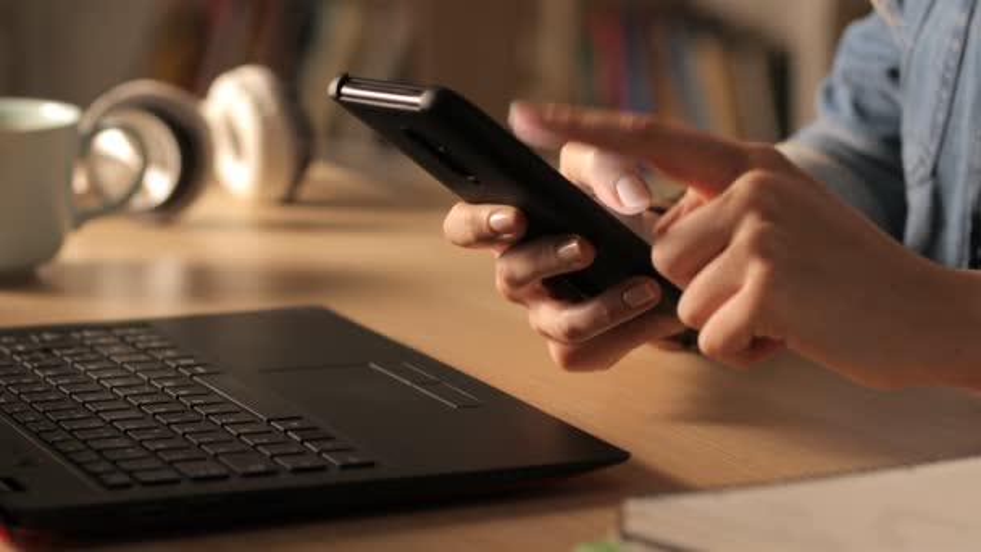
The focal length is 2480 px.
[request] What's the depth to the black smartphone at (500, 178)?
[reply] 0.937 m, roughly.
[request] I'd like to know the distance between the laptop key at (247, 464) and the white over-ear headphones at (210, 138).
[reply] It's about 0.515 m.
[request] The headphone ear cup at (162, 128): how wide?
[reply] Looks like 0.073 m.
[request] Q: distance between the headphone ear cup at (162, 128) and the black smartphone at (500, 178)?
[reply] approx 0.449 m
